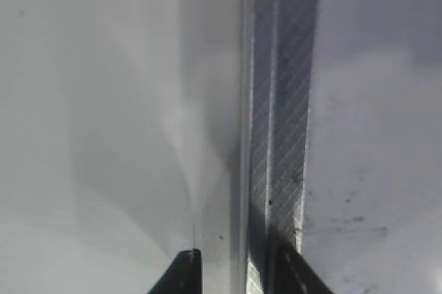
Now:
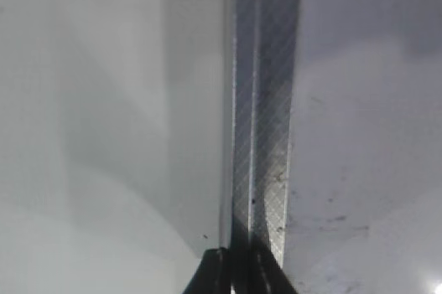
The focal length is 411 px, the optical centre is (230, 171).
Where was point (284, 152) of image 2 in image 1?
[302, 153]
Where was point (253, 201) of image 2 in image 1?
[270, 202]
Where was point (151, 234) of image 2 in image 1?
[167, 235]
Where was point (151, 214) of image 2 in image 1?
[167, 214]
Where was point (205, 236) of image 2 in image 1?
[220, 237]
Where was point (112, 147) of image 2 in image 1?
[129, 149]
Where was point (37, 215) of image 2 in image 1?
[55, 216]
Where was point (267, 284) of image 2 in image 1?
on the gripper
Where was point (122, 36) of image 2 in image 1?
[139, 38]
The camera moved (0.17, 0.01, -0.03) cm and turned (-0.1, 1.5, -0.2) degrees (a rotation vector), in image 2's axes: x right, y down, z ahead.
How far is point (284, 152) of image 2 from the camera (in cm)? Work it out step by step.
In image 1: (302, 153)
Lens distortion: small
Without the rotation = (302, 153) rotated by (0.1, -1.5, 0.2) degrees = (291, 153)
Shift in x = 291 − 284 = 7 px, too small to triangulate
Depth ≈ 11.3 cm
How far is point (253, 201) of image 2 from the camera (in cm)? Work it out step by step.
In image 1: (270, 202)
Lens distortion: small
Without the rotation = (270, 202) rotated by (0.1, -1.5, 0.2) degrees = (259, 201)
Shift in x = 259 − 253 = 6 px, too small to triangulate
Depth ≈ 11.6 cm
